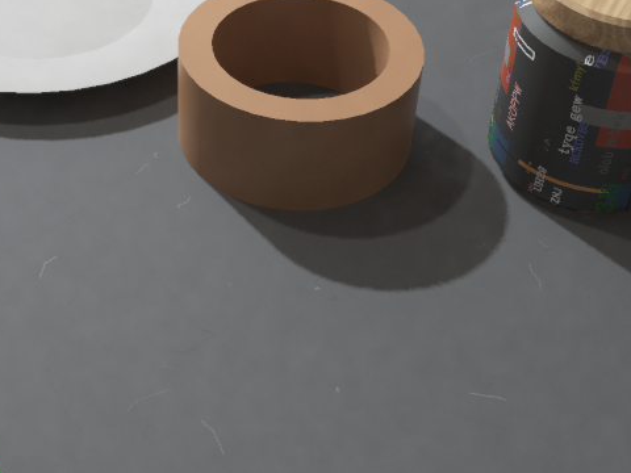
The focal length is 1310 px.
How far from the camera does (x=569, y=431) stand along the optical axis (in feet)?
1.563

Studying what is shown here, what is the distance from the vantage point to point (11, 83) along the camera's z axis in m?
0.578

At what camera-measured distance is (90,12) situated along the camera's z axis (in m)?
0.641

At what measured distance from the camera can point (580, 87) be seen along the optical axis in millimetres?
516

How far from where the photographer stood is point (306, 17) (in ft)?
1.941

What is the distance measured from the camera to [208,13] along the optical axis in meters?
0.569

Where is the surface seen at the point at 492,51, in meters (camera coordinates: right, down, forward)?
(0.086, -0.090, 0.645)

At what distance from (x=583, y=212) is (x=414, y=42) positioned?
10.1cm

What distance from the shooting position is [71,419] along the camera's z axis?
0.462 meters

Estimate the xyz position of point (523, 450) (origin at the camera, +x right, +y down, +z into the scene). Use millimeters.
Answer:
(73, 75, 469)

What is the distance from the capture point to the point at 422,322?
51.0 cm

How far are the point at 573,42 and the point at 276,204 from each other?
0.136 meters

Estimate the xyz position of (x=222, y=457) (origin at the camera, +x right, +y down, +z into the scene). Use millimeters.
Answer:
(-32, 77, 456)

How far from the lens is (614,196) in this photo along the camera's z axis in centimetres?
54.9
